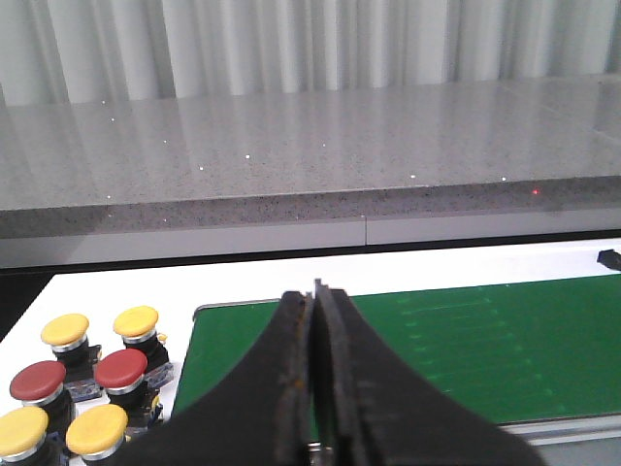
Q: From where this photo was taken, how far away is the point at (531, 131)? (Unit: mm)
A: 772
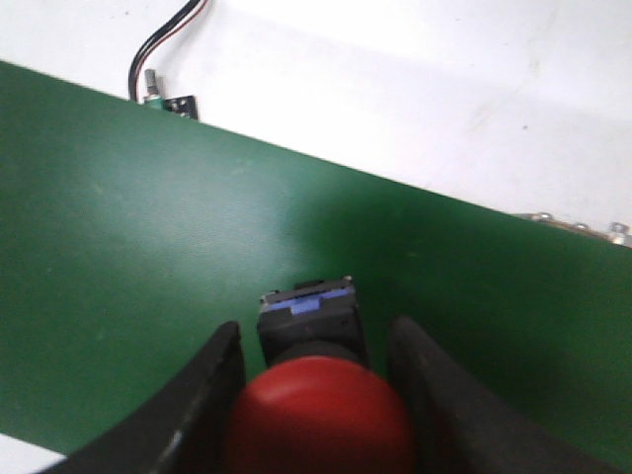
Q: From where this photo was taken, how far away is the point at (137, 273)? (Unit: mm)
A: 203
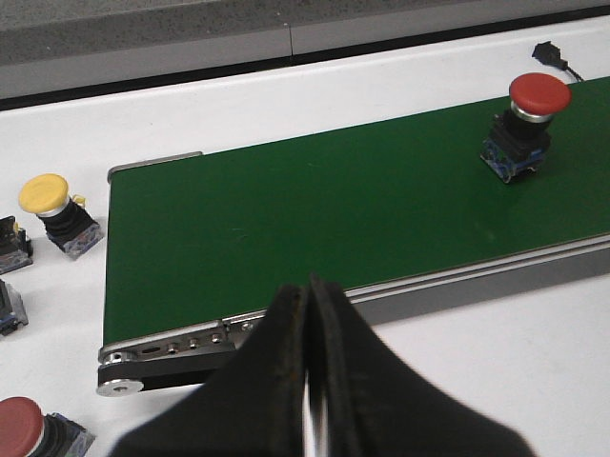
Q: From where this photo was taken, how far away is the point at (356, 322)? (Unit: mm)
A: 90
